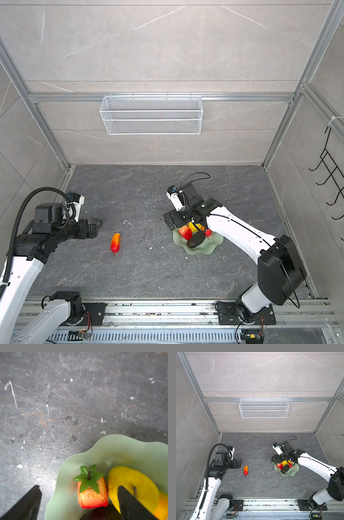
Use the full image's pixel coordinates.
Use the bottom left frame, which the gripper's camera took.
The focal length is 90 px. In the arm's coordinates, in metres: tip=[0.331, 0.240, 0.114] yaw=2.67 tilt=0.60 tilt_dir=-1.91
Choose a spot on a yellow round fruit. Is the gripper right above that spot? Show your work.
Yellow round fruit: pixel (132, 479)
Going straight down, the gripper lands at: (85, 475)
Gap right in the picture ≈ 0.064 m
Gap up in the picture ≈ 0.000 m
Picture right, in the arm's axes = (cos(yaw), sin(yaw)) = (cos(2.67), sin(2.67)) = (-0.891, 0.454)
Picture up, in the arm's axes = (-sin(yaw), cos(yaw)) = (-0.454, -0.891)
Move = gap right × picture right + gap up × picture up = 0.064 × (-0.891, 0.454) + 0.000 × (-0.454, -0.891) = (-0.057, 0.029) m
Goal = tip + move = (0.331, 0.240) + (-0.057, 0.029) = (0.274, 0.269) m
Distance to move = √((-0.057)² + 0.029²) = 0.064 m
Lined up (within 0.02 m)? 0.064 ≥ 0.02, so no
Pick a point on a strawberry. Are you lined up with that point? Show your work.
Strawberry: pixel (90, 494)
Going straight down, the gripper lands at: (85, 475)
Gap right in the picture ≈ 0.009 m
Gap up in the picture ≈ -0.021 m
Picture right, in the arm's axes = (cos(yaw), sin(yaw)) = (cos(2.67), sin(2.67)) = (-0.891, 0.454)
Picture up, in the arm's axes = (-sin(yaw), cos(yaw)) = (-0.454, -0.891)
Move = gap right × picture right + gap up × picture up = 0.009 × (-0.891, 0.454) + (-0.021) × (-0.454, -0.891) = (0.002, 0.023) m
Goal = tip + move = (0.331, 0.240) + (0.002, 0.023) = (0.333, 0.263) m
Distance to move = √(0.002² + 0.023²) = 0.023 m
Lined up (within 0.02 m)? 0.023 ≥ 0.02, so no
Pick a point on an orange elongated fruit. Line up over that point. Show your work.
Orange elongated fruit: pixel (165, 506)
Going straight down, the gripper lands at: (85, 475)
Gap right in the picture ≈ 0.110 m
Gap up in the picture ≈ -0.033 m
Picture right, in the arm's axes = (cos(yaw), sin(yaw)) = (cos(2.67), sin(2.67)) = (-0.891, 0.454)
Picture up, in the arm's axes = (-sin(yaw), cos(yaw)) = (-0.454, -0.891)
Move = gap right × picture right + gap up × picture up = 0.110 × (-0.891, 0.454) + (-0.033) × (-0.454, -0.891) = (-0.083, 0.079) m
Goal = tip + move = (0.331, 0.240) + (-0.083, 0.079) = (0.248, 0.319) m
Distance to move = √((-0.083)² + 0.079²) = 0.115 m
Lined up to begin with (within 0.02 m)? 0.115 ≥ 0.02, so no
